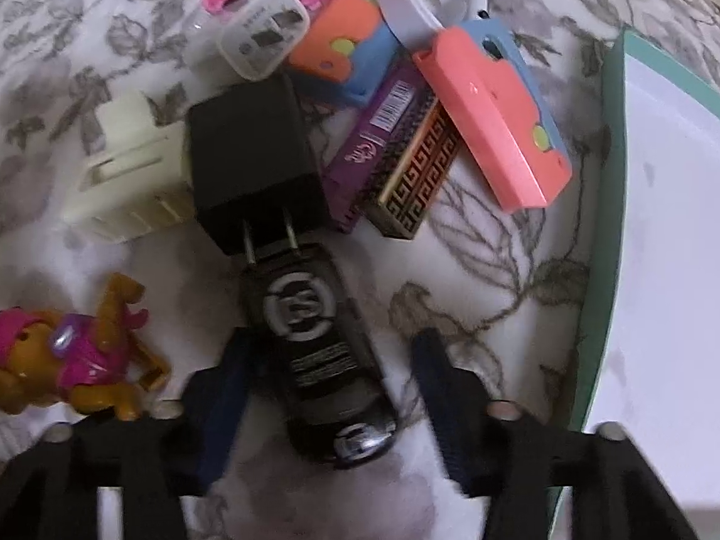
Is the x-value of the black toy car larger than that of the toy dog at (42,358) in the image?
yes
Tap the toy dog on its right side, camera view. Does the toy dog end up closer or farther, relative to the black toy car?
farther
